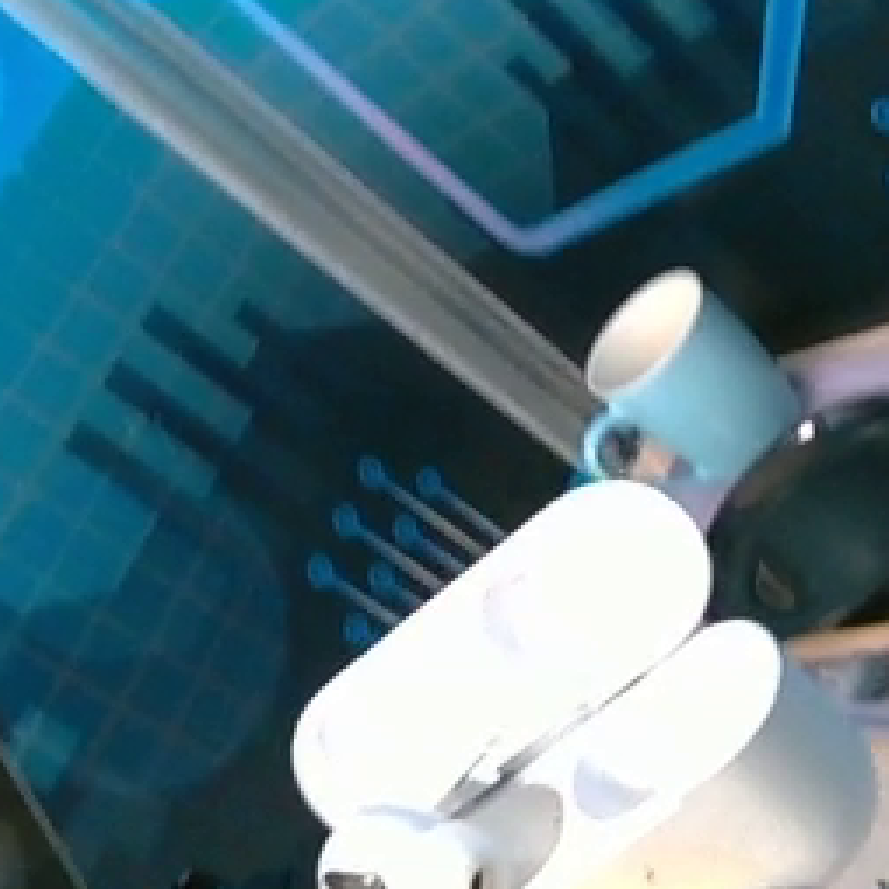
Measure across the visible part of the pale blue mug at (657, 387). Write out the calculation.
Real size ≈ 10.7 cm
Edges: (603, 333), (739, 470)
Size in pixels = √((739 - 603)² + (470 - 333)²) = 193 px
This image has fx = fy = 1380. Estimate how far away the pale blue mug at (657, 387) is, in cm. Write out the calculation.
Depth = focal length · real size / size in pixels = 1380 · 10.7 / 193 = 76.5 cm
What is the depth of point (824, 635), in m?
0.644
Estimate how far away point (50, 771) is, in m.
0.725
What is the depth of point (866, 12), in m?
0.610
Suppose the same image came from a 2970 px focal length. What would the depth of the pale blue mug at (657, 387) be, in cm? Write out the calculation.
Depth = focal length · real size / size in pixels = 2970 · 10.7 / 193 = 164.7 cm
